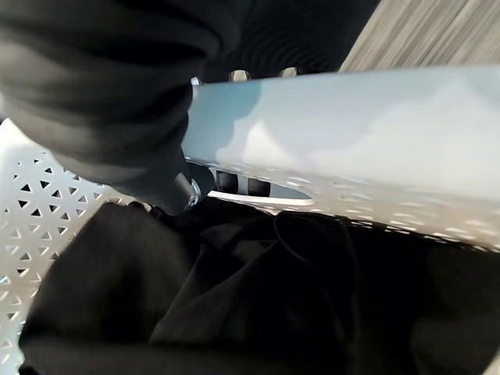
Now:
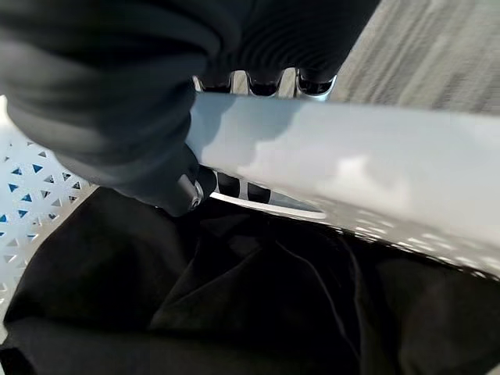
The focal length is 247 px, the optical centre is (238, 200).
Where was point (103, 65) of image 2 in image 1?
on the gripper
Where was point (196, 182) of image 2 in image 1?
on the gripper
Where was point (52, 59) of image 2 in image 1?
on the gripper
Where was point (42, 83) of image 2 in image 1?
on the gripper
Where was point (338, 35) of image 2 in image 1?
on the gripper
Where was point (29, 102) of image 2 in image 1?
on the gripper
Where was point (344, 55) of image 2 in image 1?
on the gripper
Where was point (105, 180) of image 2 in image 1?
on the gripper
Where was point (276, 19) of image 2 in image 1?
on the gripper
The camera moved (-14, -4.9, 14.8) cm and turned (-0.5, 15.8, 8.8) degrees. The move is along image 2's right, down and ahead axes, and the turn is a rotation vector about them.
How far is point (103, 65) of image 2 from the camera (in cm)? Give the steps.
In image 1: it moves with the camera, so can't triangulate
Estimated depth ≈ 4.5 cm
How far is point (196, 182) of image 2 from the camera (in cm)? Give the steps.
In image 1: it moves with the camera, so can't triangulate
Estimated depth ≈ 10.5 cm
